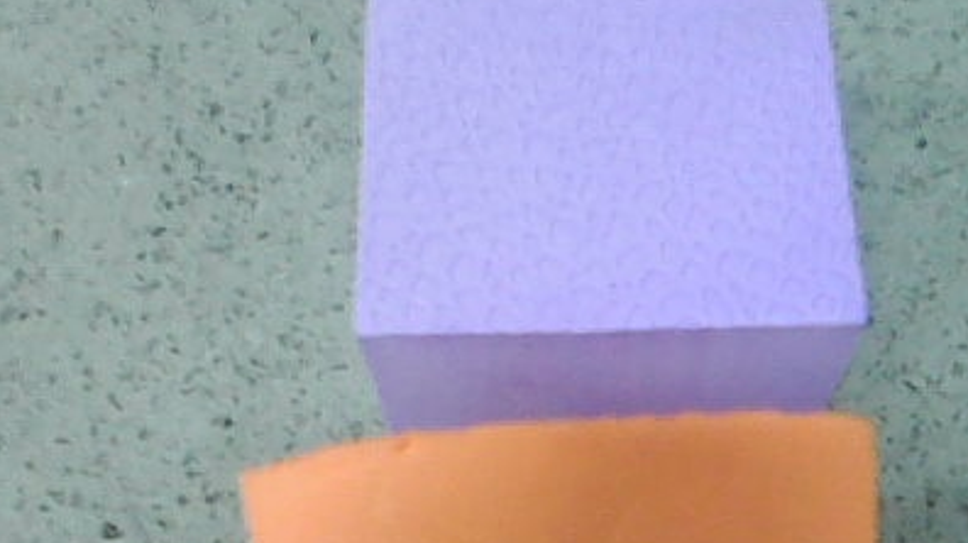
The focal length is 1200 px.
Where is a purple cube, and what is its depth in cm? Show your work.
Pixel: (607, 167)
Edge pixels: (364, 183), (850, 169)
Apparent span = sqrt((850 - 364)**2 + (183 - 169)**2) = 486 px
Real span ~ 5.9 cm
Depth = focal length * real span / apparent span = 1200 * 5.9 / 486 = 14.6 cm
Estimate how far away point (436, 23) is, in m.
0.157
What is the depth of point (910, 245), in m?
0.212
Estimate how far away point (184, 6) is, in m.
0.235
